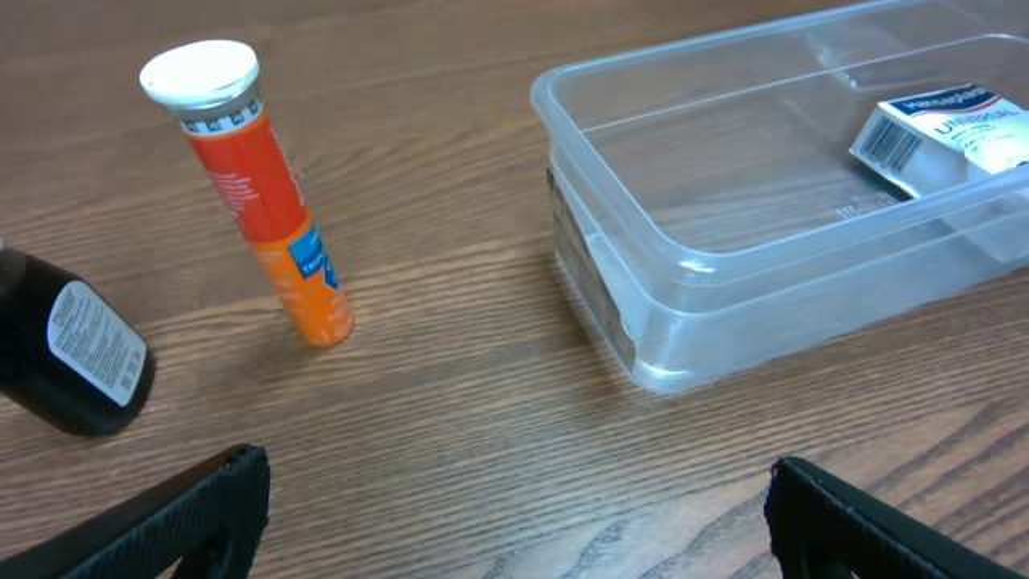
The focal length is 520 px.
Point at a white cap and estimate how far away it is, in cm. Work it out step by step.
Pixel: (201, 73)
Endpoints: (144, 89), (256, 61)
Span in pixels = √((256 − 144)² + (89 − 61)²) = 115 px
Real span ≈ 3.3 cm
Depth = focal length × real span ÷ span in pixels = 520 × 3.3 ÷ 115 = 14.9 cm
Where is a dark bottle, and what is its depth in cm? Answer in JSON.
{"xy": [76, 361], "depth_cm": 20.3}
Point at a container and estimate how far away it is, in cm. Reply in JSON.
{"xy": [748, 291], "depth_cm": 19.1}
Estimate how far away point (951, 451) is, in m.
0.218
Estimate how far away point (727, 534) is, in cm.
19.9
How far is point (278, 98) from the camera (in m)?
0.416
